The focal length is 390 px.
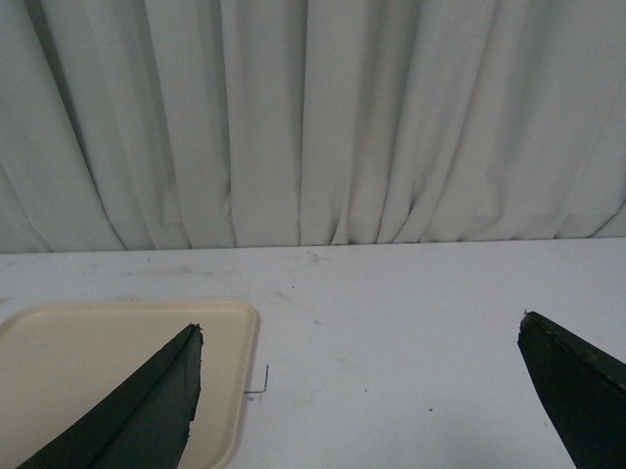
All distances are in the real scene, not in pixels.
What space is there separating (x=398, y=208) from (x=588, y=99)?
273 mm

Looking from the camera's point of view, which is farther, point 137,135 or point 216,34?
point 137,135

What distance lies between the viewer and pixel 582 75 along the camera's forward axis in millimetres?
471

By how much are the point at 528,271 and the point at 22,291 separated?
0.721 meters

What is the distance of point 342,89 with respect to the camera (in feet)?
1.514

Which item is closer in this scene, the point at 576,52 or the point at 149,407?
the point at 149,407

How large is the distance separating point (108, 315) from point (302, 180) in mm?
308

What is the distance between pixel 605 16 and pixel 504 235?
31.7 cm

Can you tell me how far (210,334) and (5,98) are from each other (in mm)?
374

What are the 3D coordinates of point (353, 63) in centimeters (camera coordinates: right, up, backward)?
(4.6, 20.2, -44.6)

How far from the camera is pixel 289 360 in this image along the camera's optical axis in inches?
16.95

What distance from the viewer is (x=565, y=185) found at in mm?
564

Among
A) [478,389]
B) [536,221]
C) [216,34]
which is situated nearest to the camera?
[478,389]

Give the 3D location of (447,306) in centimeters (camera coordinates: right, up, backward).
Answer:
(17.5, -8.7, -50.6)

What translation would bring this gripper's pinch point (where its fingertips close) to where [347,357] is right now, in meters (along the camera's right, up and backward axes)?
(0.030, -0.109, -0.334)

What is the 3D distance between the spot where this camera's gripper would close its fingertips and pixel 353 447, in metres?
0.296

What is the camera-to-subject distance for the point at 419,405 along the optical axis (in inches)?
15.04

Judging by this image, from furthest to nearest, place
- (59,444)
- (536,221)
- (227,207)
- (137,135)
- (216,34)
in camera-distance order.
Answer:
(536,221) → (227,207) → (137,135) → (216,34) → (59,444)

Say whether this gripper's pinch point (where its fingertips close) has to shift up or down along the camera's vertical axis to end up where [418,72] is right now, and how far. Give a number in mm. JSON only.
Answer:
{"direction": "up", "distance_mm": 218}

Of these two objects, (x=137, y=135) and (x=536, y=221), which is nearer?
(x=137, y=135)

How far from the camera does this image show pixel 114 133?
497 millimetres

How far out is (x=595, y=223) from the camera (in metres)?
0.621

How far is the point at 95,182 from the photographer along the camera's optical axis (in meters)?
0.547

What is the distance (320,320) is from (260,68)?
310mm

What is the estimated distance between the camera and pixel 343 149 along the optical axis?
0.507m

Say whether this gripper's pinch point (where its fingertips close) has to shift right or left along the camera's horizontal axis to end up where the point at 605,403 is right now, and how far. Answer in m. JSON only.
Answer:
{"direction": "right", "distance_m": 0.048}

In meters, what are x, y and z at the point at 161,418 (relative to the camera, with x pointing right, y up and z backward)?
(-0.030, -0.036, -0.077)
